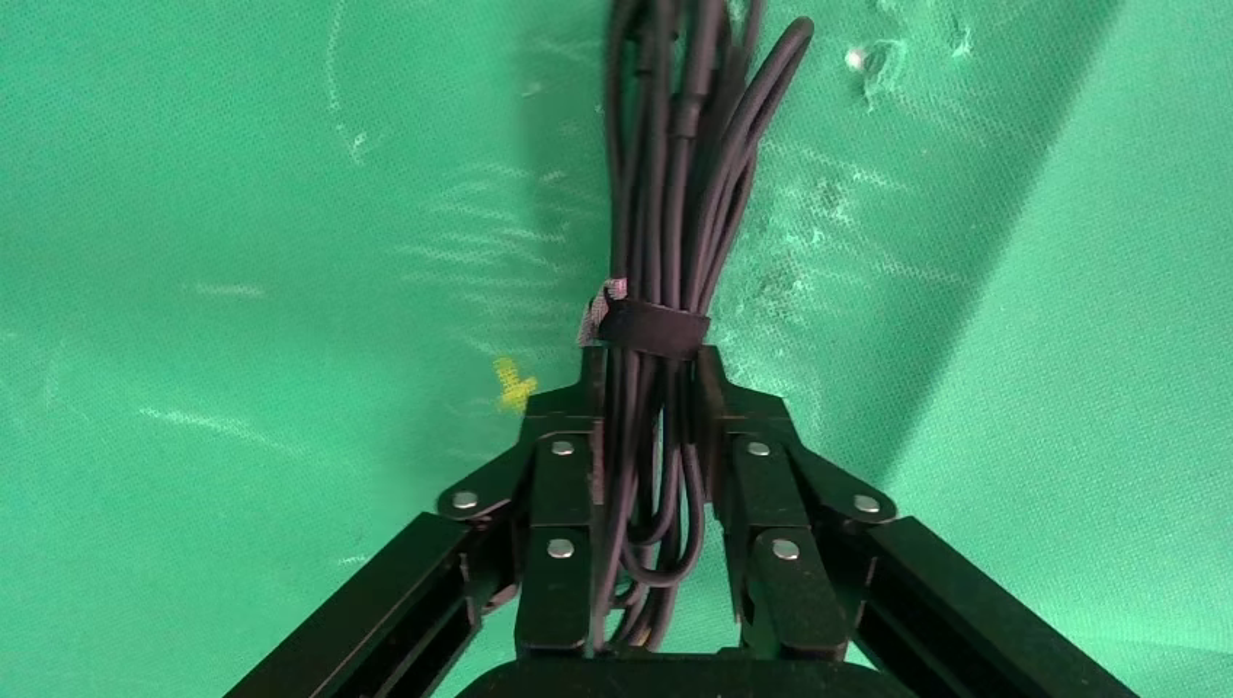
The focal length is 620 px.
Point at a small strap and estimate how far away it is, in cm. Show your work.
Location: (649, 327)
Edges: (604, 317), (703, 341)
Size in pixels = sqrt((703 - 604)^2 + (341 - 317)^2) = 102 px
True size ≈ 2.4 cm
Distance = focal length * true size / size in pixels = 620 * 2.4 / 102 = 14.6 cm
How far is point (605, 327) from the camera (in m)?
0.14
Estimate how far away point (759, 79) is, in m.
0.13
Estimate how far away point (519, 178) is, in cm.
15.2
